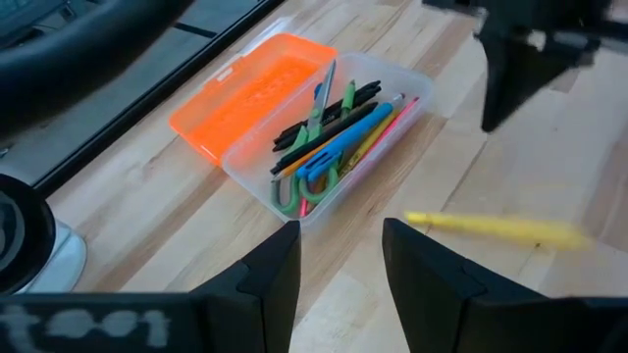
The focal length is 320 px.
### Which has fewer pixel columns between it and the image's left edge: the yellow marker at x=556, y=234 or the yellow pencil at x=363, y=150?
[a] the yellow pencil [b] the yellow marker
[a] the yellow pencil

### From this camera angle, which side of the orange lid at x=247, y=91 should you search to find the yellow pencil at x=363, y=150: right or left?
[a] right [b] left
[a] right

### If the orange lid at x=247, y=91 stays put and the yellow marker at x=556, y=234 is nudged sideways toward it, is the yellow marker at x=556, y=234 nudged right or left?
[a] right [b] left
[b] left

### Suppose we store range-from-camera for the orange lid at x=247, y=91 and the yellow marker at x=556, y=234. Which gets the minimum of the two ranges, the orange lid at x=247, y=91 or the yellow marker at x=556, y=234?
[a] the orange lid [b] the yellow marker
[b] the yellow marker

